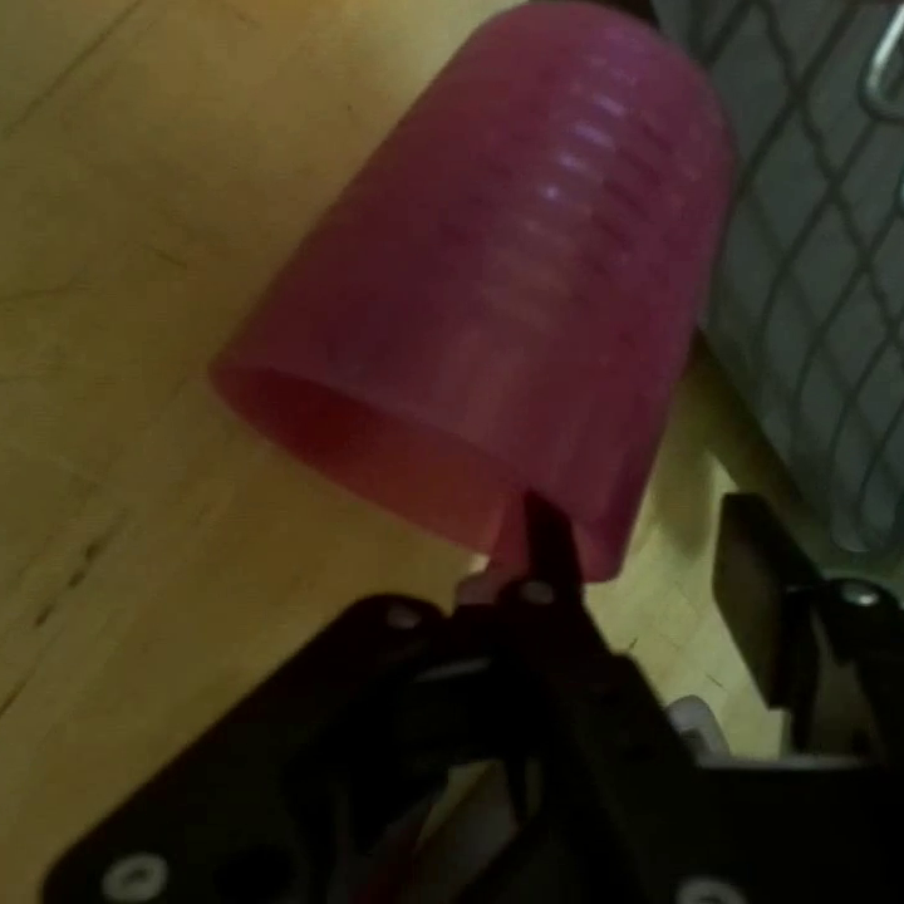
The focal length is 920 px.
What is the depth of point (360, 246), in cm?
13.8
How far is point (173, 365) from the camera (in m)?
0.17
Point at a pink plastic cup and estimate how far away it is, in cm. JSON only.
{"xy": [453, 355], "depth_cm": 13.2}
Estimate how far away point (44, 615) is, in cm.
16.1
